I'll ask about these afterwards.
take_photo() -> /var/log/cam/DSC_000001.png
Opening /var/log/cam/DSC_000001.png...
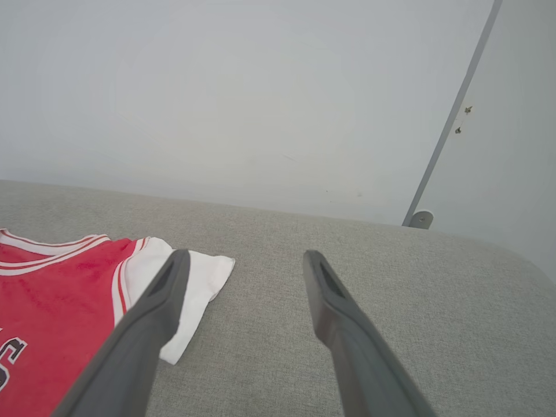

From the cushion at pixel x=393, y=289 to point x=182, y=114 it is 45.3cm.
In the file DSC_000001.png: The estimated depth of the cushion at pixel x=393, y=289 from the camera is 33.6cm.
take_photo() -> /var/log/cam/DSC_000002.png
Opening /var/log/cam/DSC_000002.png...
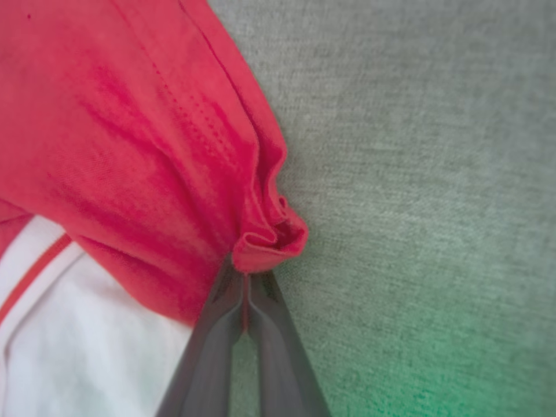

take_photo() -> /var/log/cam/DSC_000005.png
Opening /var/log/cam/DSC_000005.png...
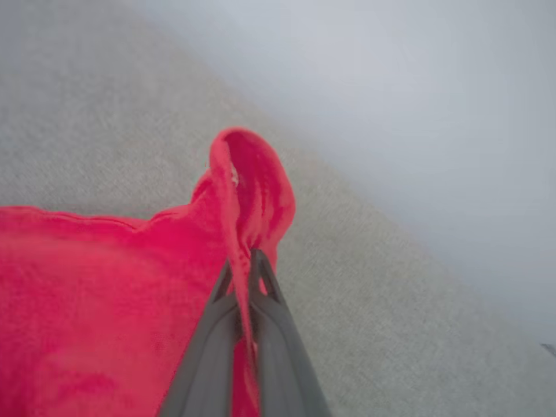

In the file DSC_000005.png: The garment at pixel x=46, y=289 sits 18.6cm from the camera.
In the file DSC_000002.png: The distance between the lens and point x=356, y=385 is 7.9cm.
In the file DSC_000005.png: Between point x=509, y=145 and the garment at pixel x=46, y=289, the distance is 41.3cm.
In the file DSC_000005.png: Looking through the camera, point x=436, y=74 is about 26.8cm away.
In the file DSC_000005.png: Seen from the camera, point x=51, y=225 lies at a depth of 19.4cm.
